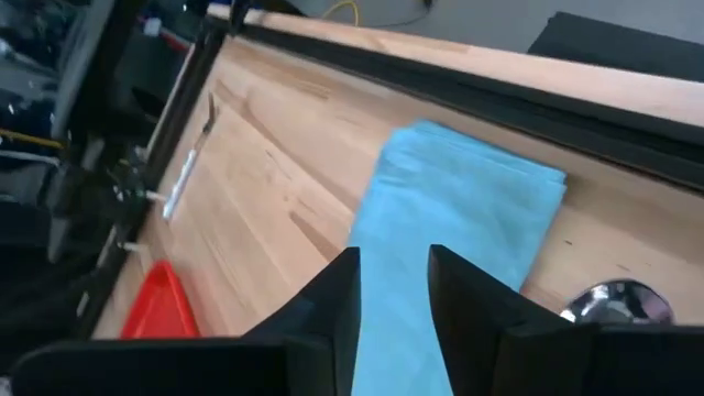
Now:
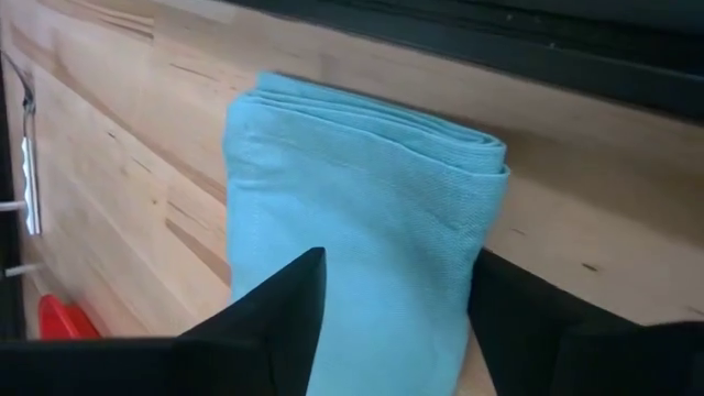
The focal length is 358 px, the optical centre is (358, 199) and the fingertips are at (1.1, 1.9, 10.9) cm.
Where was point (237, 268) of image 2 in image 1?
[356, 236]
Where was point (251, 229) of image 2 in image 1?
[379, 209]
